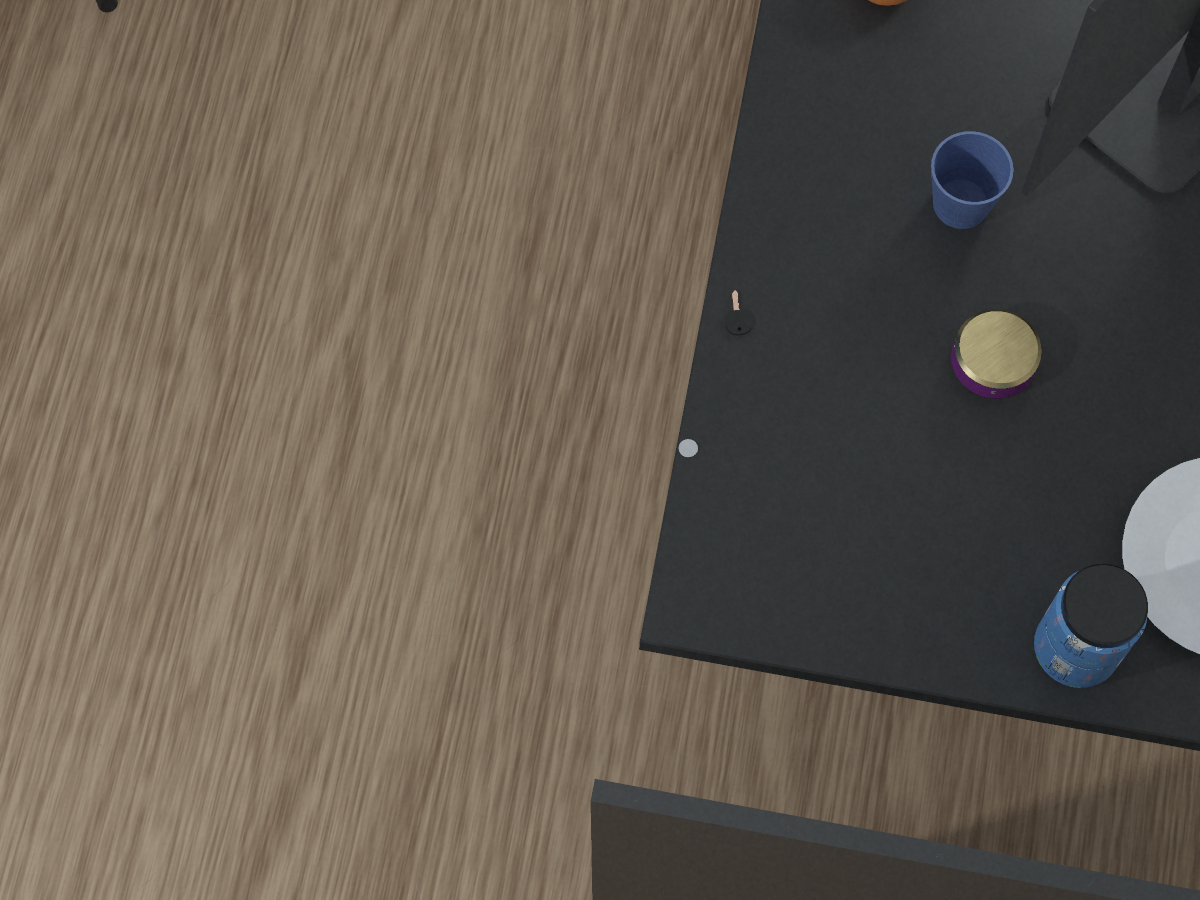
[request] How far back from the lens is the can @ 996,354?
[reply] 7.7 ft
[request] Does the spot at 562,783 or the cup @ 969,178 sit farther from the camera?
[reply] the spot at 562,783
[request] what is distance of the jar @ 1091,625 to the camera
[reply] 7.0 ft
[request] I wonder if the spot at 88,567 is further away from the camera than the coin @ 688,448.
[reply] yes
[request] How far from the camera would you say the spot at 671,435 is?
[reply] 10.2 ft
[request] Please tell me the depth of the spot at 992,314 as seen from the camera.
[reply] 7.7 ft
[request] How much distance lies between the spot at 347,446 and the jar @ 1091,625, point to point?
[reply] 4.1 ft
[request] Is the spot at 729,231 further away from the camera than the spot at 347,446?
[reply] no
